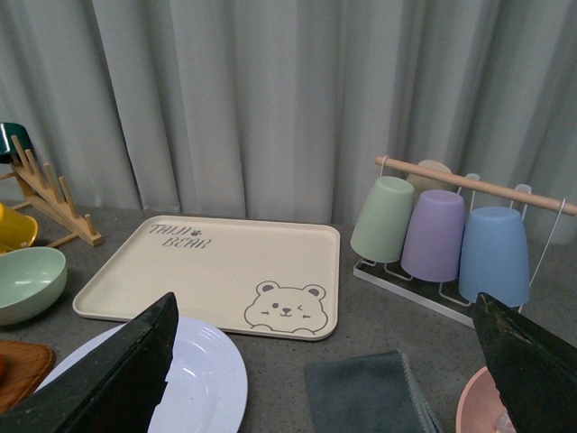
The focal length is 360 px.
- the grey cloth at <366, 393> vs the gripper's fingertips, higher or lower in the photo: lower
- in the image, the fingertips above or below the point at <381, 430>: above
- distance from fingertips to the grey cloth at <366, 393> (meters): 0.341
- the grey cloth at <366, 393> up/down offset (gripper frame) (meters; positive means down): 0.288
